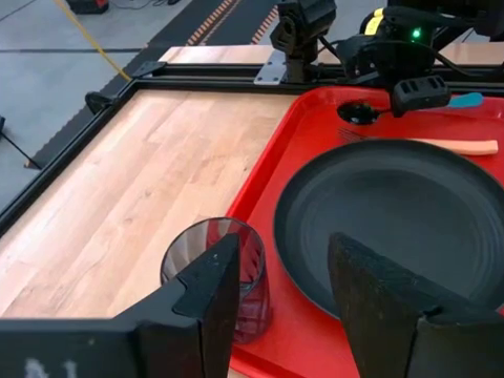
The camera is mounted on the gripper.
Work out where to send the fingers, relative to themselves, to reach the cup seen at (253, 301). (in millimetres)
=> left: 11, down: 127, forward: 139
Where does the plate seen at (408, 219) sit laterally compared with the fingertips in millimetres?
=> right: 166
How far must the end effector move forward until its tips are level with the plate seen at (408, 219) in millimetres? Digits only.
=> 256
